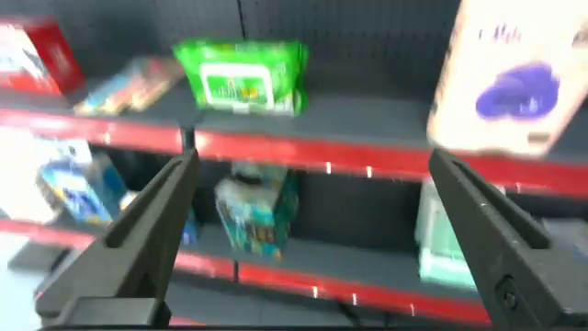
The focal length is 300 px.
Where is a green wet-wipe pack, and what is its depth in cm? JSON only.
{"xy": [243, 74], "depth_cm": 45.7}
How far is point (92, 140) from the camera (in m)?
0.52
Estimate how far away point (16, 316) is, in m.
1.05
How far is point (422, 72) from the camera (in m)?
0.59
